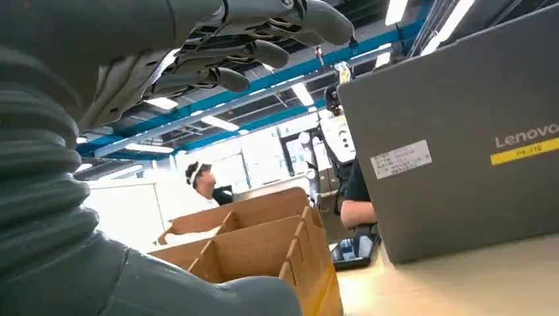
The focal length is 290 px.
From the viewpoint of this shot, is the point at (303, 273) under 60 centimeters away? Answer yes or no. yes
